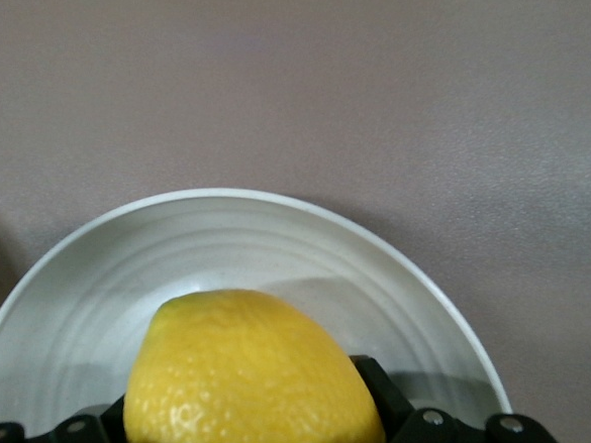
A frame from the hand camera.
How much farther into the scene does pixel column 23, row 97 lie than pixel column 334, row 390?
71 millimetres
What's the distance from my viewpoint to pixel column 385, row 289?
136 millimetres
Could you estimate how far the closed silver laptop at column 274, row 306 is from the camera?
I can't tell, because I don't see any closed silver laptop.
